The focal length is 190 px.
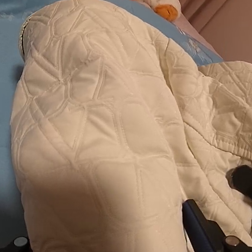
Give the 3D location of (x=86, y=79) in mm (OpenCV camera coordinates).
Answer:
(-19, -23, 91)

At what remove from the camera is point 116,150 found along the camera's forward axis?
3.00 inches

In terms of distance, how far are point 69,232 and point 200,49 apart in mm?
659

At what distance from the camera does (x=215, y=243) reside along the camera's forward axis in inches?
2.45

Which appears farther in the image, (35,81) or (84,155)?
(35,81)

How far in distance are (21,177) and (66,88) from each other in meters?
0.047

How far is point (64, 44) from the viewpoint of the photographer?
0.101m

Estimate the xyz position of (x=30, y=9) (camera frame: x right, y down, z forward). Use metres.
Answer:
(-0.186, -0.240, 0.295)

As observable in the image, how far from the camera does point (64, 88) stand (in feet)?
0.296

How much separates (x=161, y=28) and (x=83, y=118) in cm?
47.9

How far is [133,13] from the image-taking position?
0.406 metres

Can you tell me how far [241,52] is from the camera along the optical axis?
1.099 meters

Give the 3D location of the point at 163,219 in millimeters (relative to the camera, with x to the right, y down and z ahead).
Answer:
(15, 38, 70)

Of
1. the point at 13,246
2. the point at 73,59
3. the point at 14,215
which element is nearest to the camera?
the point at 13,246

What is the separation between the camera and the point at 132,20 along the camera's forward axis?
149 mm

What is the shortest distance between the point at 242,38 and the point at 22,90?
146.2 centimetres

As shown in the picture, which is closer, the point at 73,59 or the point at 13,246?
the point at 13,246

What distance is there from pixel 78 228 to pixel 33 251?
0.026 m

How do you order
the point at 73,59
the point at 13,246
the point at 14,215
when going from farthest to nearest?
1. the point at 14,215
2. the point at 73,59
3. the point at 13,246

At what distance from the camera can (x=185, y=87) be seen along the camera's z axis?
0.147m

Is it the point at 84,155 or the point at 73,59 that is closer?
the point at 84,155

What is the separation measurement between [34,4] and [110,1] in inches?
6.66
